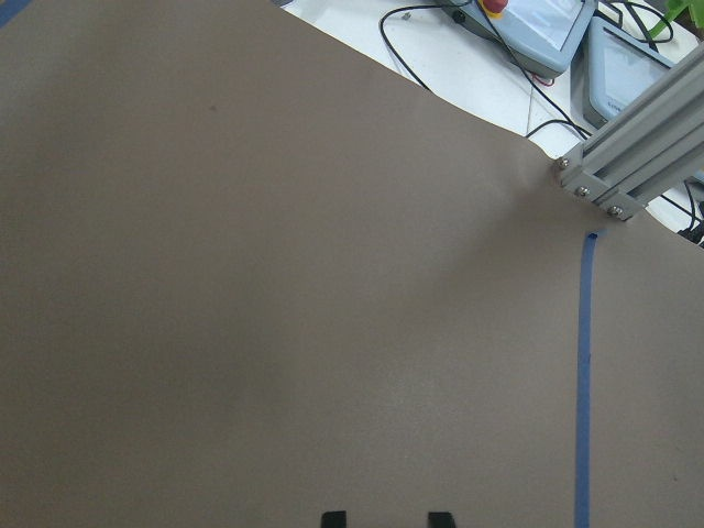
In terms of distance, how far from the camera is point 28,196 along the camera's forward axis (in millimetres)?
240

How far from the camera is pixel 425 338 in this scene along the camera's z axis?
29.1cm

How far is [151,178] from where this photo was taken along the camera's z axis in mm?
269

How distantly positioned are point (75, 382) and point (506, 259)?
262 millimetres

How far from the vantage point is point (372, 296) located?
0.290 m

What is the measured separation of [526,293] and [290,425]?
0.601 ft

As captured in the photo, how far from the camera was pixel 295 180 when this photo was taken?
306mm

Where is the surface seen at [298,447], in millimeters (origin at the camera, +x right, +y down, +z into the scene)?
(-25, 84, 237)

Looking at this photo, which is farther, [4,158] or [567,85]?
[567,85]

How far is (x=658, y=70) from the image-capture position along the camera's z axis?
2.509ft

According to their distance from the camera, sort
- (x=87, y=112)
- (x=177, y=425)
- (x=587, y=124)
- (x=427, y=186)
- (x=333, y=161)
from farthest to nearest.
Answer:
(x=587, y=124) → (x=427, y=186) → (x=333, y=161) → (x=87, y=112) → (x=177, y=425)

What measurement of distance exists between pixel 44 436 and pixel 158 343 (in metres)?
0.056

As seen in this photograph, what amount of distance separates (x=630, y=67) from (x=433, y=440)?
700mm

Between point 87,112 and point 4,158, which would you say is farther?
point 87,112

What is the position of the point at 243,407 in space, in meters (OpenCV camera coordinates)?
(-0.050, 0.065, 0.236)

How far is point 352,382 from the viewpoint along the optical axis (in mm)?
262

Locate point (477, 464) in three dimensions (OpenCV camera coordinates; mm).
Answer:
(66, 104, 269)

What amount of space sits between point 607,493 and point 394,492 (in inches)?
5.37

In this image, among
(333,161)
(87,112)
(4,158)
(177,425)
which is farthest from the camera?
(333,161)

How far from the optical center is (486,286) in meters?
0.327

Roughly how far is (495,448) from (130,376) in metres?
0.189

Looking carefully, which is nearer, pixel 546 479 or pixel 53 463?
pixel 53 463

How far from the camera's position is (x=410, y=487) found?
24.9 centimetres
